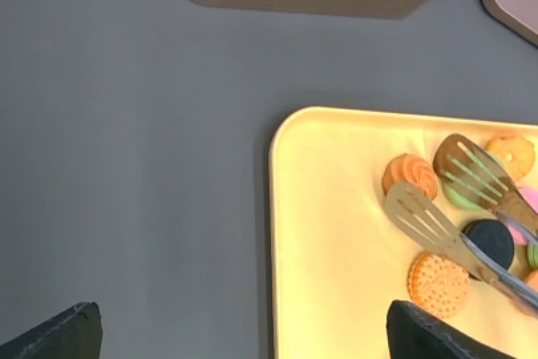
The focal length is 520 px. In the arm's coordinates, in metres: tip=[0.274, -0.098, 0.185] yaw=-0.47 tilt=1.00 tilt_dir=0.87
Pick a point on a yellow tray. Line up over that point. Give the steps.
Yellow tray: at (343, 259)
Spot straight below the gripper: (149, 305)
Offset right in the image ~ 0.129 m
Offset up in the image ~ 0.029 m
Image right, in the arm's axes = (cos(yaw), sin(yaw)) = (cos(-0.47), sin(-0.47)) = (0.892, -0.453)
Image up, in the arm's axes = (-sin(yaw), cos(yaw)) = (0.453, 0.892)
Move = offset right * image right + offset up * image up = 0.129 * (0.892, -0.453) + 0.029 * (0.453, 0.892) = (0.128, -0.033) m
Target = tip + move = (0.274, -0.098) + (0.128, -0.033) = (0.402, -0.131) m
Length of the move = sqrt(0.128**2 + (-0.033)**2) = 0.132 m
Lined up before moving (within 0.02 m)? 0.132 >= 0.02, so no
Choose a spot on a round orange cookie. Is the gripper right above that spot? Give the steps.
Round orange cookie: at (437, 283)
Spot straight below the gripper: (149, 305)
Offset right in the image ~ 0.198 m
Offset up in the image ~ 0.013 m
Image right, in the arm's axes = (cos(yaw), sin(yaw)) = (cos(-0.47), sin(-0.47)) = (0.892, -0.453)
Image up, in the arm's axes = (-sin(yaw), cos(yaw)) = (0.453, 0.892)
Move = offset right * image right + offset up * image up = 0.198 * (0.892, -0.453) + 0.013 * (0.453, 0.892) = (0.183, -0.078) m
Target = tip + move = (0.274, -0.098) + (0.183, -0.078) = (0.457, -0.176) m
Length of the move = sqrt(0.183**2 + (-0.078)**2) = 0.199 m
Lined up (within 0.02 m)? 0.199 >= 0.02, so no
